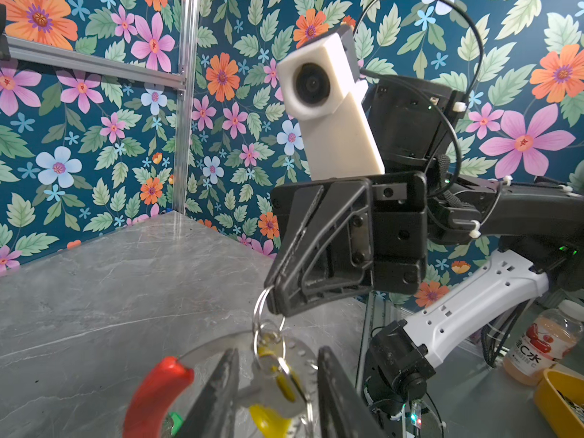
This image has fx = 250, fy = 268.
Find the distance between the spot at (81,30) and the camera. Give it in mm.
Approximately 485 mm
How much distance separates the camera from the spot at (357,267) (mm)?
Approximately 147 mm
Measure the straight-line distance from the spot at (260,48) to the spot at (350,106). Give it in mm.
Approximately 642 mm
